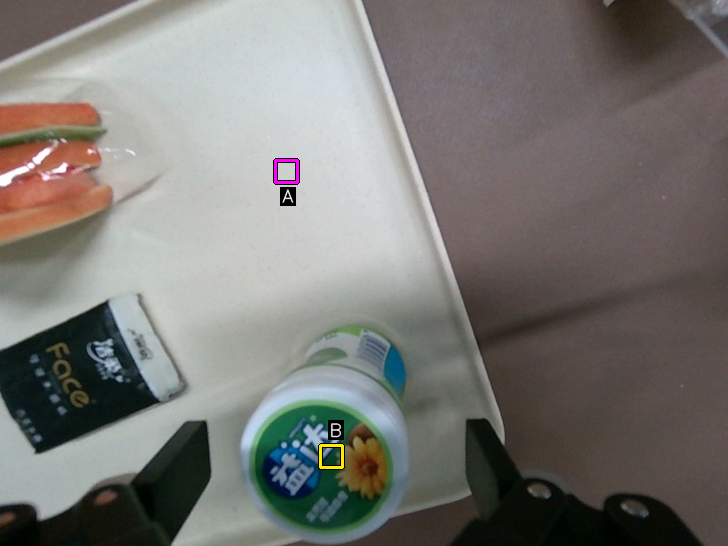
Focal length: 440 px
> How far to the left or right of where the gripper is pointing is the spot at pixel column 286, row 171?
left by 1.2 inches
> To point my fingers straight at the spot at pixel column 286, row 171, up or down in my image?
up
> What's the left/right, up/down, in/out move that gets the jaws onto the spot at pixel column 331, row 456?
left by 0.1 inches / down by 0.1 inches / back by 0.7 inches
